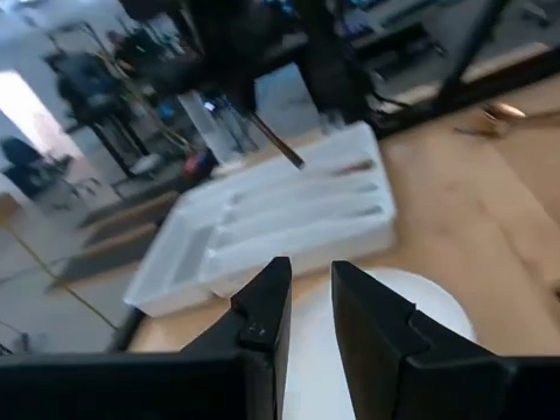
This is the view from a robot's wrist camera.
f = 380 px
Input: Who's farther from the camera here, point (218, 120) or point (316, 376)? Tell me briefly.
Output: In this photo, of point (218, 120) and point (316, 376), the more distant one is point (218, 120).
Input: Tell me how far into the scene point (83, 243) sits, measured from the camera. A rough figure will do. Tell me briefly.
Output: Point (83, 243) lies at roughly 3.71 m from the camera.
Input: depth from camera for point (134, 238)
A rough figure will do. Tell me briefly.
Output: Point (134, 238) sits 3.19 m from the camera.
